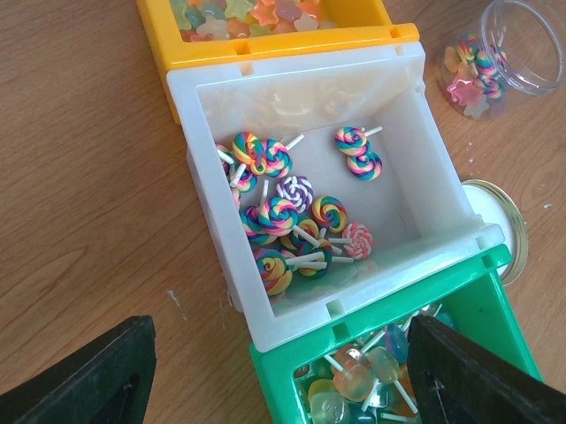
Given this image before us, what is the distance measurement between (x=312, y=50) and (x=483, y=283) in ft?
0.58

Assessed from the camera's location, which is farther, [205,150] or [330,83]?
[330,83]

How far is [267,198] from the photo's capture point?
22.4 centimetres

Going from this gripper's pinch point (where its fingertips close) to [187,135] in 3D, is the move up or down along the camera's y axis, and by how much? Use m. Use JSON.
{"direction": "up", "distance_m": 0.066}

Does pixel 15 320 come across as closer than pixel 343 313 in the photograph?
No

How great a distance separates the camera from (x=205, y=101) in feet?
0.52

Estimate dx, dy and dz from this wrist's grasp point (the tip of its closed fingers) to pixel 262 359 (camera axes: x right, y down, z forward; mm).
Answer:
(-7, 21, 35)

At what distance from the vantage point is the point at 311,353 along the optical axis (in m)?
0.14

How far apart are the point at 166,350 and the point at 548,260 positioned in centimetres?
31.5

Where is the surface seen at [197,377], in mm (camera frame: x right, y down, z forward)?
(-46, 92, 192)

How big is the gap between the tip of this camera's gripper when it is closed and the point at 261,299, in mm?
38

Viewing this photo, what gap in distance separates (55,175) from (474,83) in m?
0.31

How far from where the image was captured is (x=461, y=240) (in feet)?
0.56

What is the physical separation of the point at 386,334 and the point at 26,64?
272 mm

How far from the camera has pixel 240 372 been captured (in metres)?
0.20

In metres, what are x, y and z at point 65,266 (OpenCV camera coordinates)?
(-0.115, 0.028, 0.184)

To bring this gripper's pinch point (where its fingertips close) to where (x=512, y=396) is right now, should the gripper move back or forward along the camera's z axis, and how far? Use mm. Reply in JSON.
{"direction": "back", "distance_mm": 41}

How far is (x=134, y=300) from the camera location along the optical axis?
0.627 feet

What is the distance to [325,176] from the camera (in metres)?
0.24

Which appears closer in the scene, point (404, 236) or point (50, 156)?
point (50, 156)

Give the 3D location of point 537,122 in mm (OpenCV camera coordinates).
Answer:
(249, -89, 331)

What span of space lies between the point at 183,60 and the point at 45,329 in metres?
0.15

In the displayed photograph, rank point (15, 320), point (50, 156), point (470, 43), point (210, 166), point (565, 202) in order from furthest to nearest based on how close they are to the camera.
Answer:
point (565, 202) > point (470, 43) > point (50, 156) > point (15, 320) > point (210, 166)

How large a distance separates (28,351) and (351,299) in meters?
0.16

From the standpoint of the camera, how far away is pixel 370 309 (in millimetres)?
148

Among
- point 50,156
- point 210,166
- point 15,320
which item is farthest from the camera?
point 50,156

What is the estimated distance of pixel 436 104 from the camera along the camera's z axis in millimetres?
295
